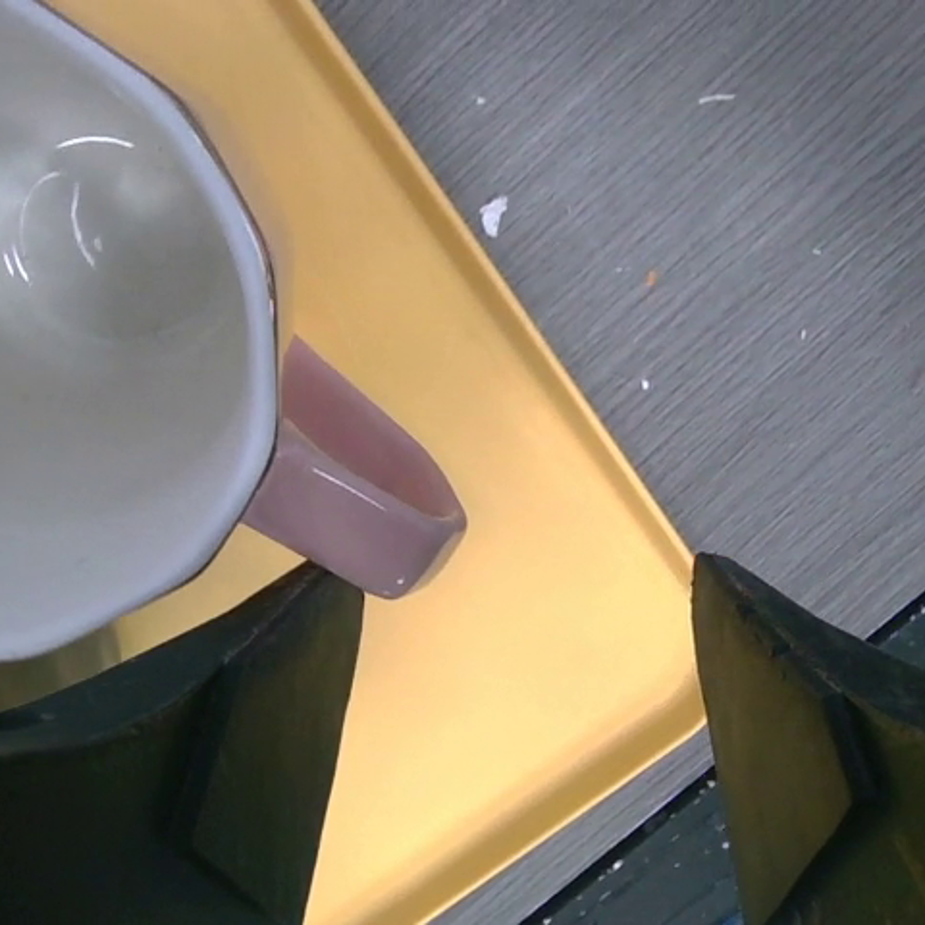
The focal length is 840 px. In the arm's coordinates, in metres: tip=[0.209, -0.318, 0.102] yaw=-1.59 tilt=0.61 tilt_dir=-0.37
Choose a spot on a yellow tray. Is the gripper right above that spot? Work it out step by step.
Yellow tray: pixel (548, 581)
Spot straight below the gripper: (455, 442)
Gap right in the picture ≈ 0.027 m
Gap up in the picture ≈ -0.045 m
Picture right, in the arm's axes = (cos(yaw), sin(yaw)) = (cos(-1.59), sin(-1.59)) = (-0.019, -1.000)
Picture up, in the arm's axes = (-sin(yaw), cos(yaw)) = (1.000, -0.019)
Move = gap right × picture right + gap up × picture up = 0.027 × (-0.019, -1.000) + (-0.045) × (1.000, -0.019) = (-0.046, -0.026) m
New position = tip + move = (0.209, -0.318) + (-0.046, -0.026) = (0.163, -0.344) m
Length of the move = √((-0.046)² + (-0.026)²) = 0.053 m
Lined up (within 0.02 m)? 0.053 ≥ 0.02, so no
